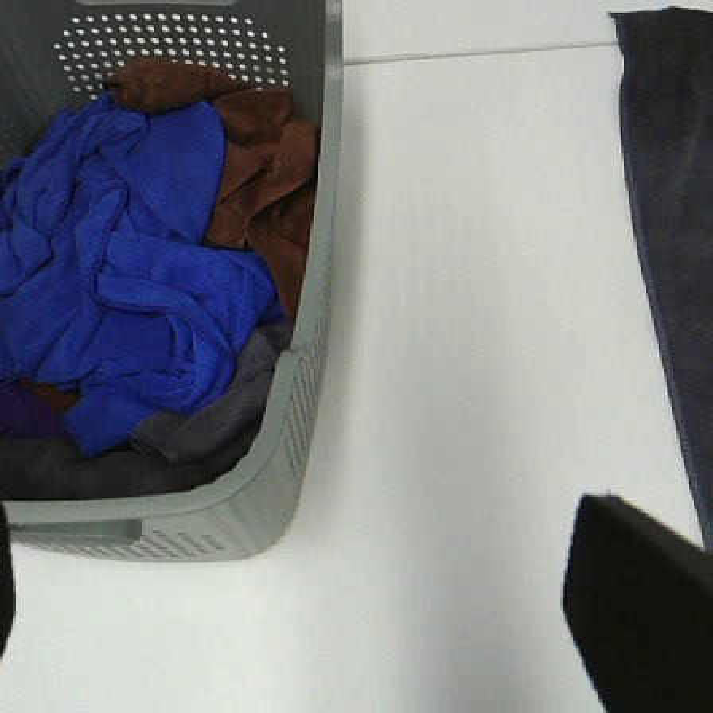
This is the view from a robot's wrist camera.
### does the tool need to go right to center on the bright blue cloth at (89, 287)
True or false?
False

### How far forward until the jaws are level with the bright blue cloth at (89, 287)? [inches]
About 15.8 inches

